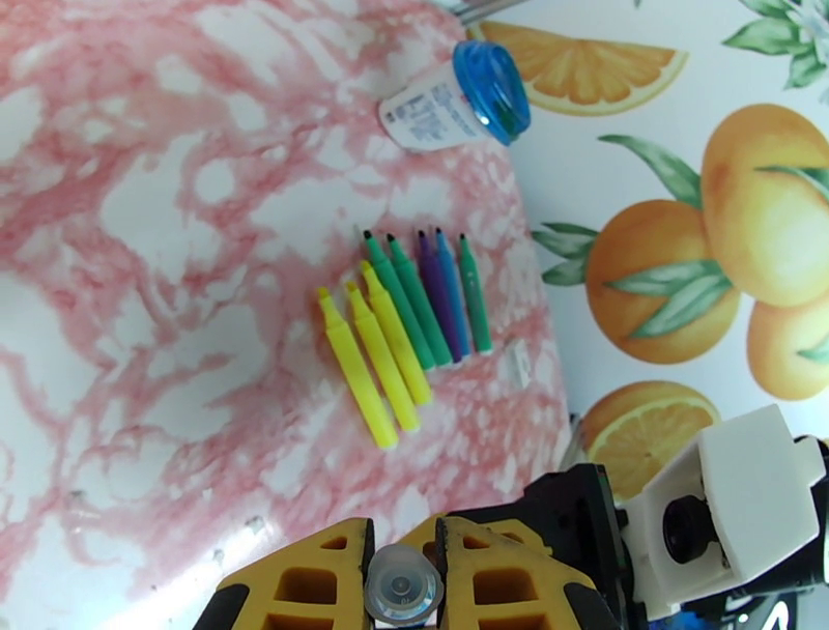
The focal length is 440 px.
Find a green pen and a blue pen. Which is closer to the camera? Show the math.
Green pen: at (407, 271), depth ≈ 34.1 cm
Blue pen: at (447, 263), depth ≈ 39.1 cm
Depths: 34.1 < 39.1
Closer to the camera: green pen
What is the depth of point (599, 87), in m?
0.54
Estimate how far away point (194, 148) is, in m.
0.21
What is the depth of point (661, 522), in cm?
9.4
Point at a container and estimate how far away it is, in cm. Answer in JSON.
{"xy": [470, 99], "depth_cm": 29.4}
